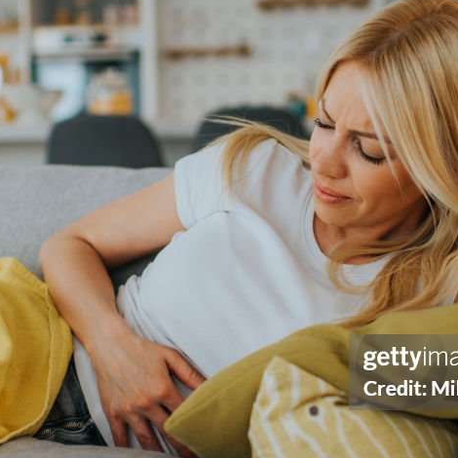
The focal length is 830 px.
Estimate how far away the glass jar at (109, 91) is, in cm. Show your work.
Opposite edges: (85, 95), (133, 95)
Real span ~ 23.4 cm
Span in pixels = 133 - 85 = 48 px
Depth = focal length * real span / span in pixels = 830 * 23.4 / 48 = 404.6 cm
